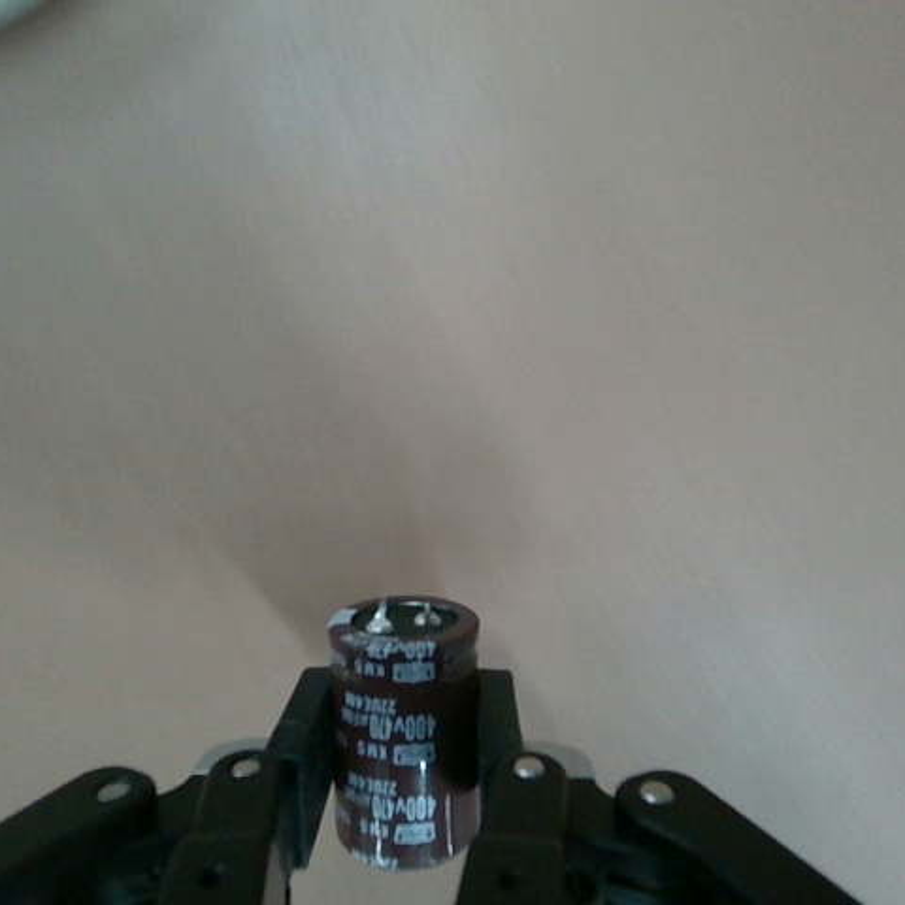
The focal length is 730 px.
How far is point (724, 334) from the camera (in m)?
0.186
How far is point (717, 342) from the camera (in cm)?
18.6
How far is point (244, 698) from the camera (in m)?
0.200
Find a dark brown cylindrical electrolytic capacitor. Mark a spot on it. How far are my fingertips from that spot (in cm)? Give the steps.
Where the fingertips would meet: pixel (405, 736), depth ≈ 16.4 cm
Dark brown cylindrical electrolytic capacitor: pixel (400, 724), depth ≈ 13.9 cm
Forward = object depth − fingertip depth = 13.9 − 16.4 = -2.5 cm
Right of the fingertips ≈ 0.1 cm
Down from the fingertips ≈ -1.2 cm
Distance = √(forward² + right² + down²) = √((-2.5)² + 0.1² + (-1.2)²) = 2.8 cm
